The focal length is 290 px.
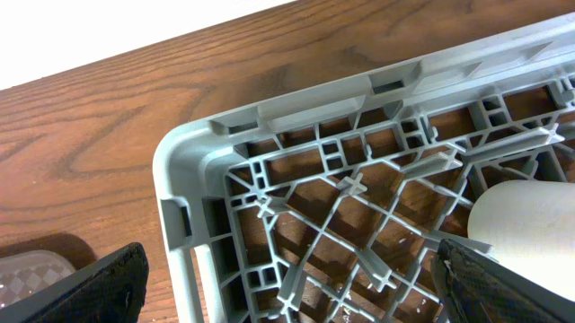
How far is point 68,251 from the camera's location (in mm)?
276

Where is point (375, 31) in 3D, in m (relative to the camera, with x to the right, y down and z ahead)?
(0.085, -0.120, 0.272)

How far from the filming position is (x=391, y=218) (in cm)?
22.2

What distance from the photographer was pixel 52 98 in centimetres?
30.4

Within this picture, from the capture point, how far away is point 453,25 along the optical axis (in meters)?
0.26

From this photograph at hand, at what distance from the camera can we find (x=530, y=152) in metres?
0.22

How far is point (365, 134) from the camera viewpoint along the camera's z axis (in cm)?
24.1

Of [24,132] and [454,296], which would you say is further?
[24,132]

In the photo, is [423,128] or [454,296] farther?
[423,128]

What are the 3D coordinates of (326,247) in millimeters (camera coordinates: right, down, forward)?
(35, 73, 244)

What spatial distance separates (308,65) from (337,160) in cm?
9.6

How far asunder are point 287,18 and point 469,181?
0.717 ft

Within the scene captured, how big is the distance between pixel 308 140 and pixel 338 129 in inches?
1.07

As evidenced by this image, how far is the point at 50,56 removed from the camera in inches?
10.99

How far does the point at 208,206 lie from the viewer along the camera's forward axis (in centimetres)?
21.4

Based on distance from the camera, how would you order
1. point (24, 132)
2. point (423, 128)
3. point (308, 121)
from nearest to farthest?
point (308, 121) → point (423, 128) → point (24, 132)

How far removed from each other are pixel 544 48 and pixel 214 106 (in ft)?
0.81

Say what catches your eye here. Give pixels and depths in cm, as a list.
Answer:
- white cup [520, 215]: 16.4 cm
